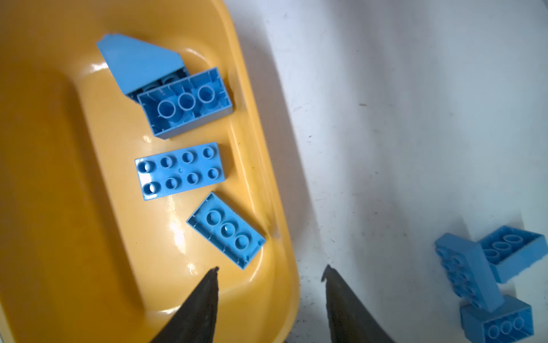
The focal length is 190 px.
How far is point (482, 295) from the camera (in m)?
0.186
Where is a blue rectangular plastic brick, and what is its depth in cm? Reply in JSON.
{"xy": [215, 220], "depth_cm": 17.2}
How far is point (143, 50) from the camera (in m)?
0.141
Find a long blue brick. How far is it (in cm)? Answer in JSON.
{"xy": [486, 326], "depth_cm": 20.2}
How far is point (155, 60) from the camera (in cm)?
14.2
